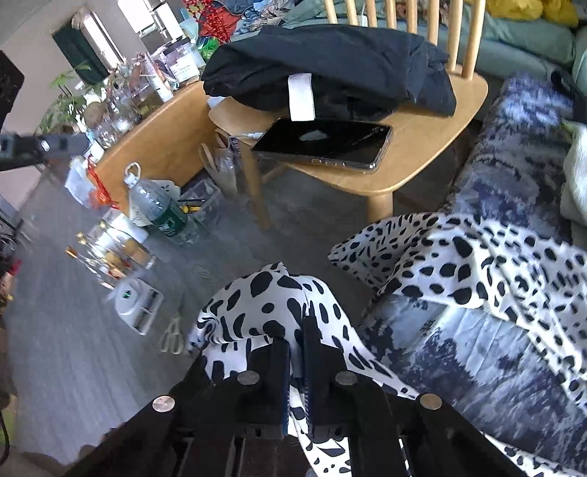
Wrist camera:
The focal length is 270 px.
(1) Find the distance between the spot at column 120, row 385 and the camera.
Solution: about 69.1 cm
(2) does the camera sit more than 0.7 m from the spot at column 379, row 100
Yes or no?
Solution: no
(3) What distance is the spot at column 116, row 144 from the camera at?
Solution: about 63.0 cm
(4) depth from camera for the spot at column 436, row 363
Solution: about 19.5 cm
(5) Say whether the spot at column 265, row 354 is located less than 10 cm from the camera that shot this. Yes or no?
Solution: yes
